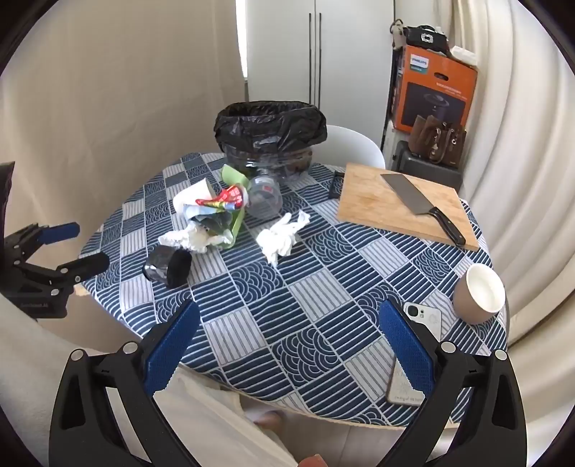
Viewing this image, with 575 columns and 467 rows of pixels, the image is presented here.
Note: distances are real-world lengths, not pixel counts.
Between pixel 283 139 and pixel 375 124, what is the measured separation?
1.22m

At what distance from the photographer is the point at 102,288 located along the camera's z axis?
33.4 cm

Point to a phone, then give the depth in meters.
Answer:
(405, 389), 0.214 meters

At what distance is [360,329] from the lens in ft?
0.96

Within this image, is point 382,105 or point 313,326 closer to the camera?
point 313,326

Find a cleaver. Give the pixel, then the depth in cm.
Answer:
(416,200), 46.7 cm

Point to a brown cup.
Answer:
(479, 292)

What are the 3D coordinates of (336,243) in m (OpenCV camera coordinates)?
(0.094, 0.009, 0.410)

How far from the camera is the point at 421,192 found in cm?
50.2

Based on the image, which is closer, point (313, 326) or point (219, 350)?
point (219, 350)

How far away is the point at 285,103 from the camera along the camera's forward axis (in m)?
0.55

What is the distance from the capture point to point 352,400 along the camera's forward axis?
22.0 centimetres

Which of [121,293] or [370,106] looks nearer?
[121,293]

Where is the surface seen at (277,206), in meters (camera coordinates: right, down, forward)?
(-0.018, -0.066, 0.445)

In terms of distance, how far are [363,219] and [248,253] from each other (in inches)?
9.39

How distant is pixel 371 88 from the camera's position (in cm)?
112.1

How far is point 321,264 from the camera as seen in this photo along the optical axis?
378 mm

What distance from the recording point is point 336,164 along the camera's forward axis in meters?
0.71

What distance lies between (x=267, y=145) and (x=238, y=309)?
32.0 centimetres

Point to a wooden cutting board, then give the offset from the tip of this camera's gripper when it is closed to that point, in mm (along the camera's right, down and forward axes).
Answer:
(369, 200), offset (188, -124, 347)

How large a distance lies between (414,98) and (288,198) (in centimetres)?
101.9
